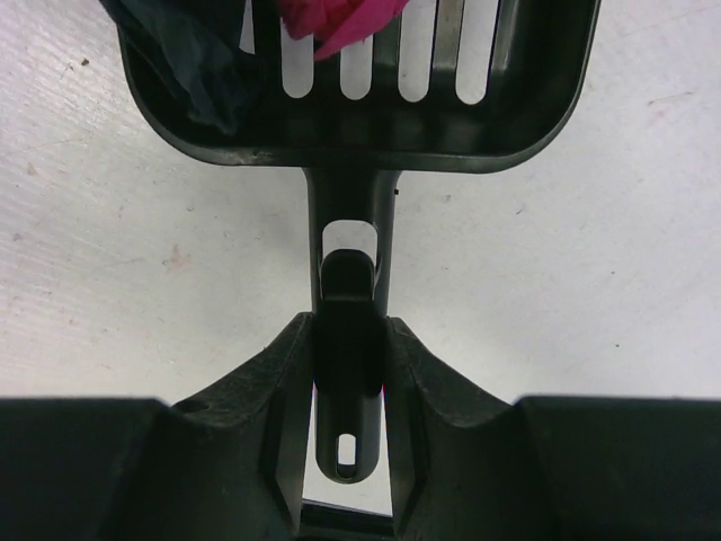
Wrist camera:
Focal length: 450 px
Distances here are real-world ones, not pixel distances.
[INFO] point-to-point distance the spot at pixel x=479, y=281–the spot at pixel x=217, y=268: 12 cm
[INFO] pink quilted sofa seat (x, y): no pink quilted sofa seat in this image
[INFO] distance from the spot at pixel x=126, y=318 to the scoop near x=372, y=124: 13 cm
